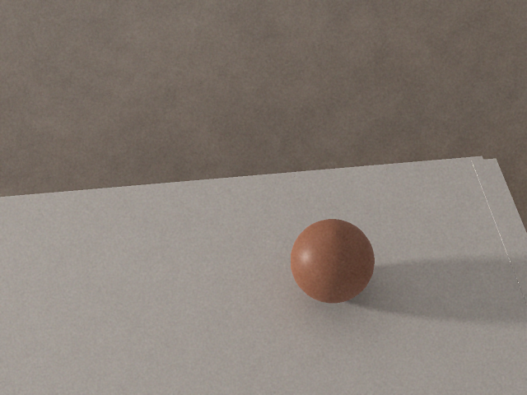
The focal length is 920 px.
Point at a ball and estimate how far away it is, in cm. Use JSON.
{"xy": [332, 261], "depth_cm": 44.5}
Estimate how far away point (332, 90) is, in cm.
106.7
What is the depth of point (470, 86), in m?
1.148
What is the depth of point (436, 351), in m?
0.453
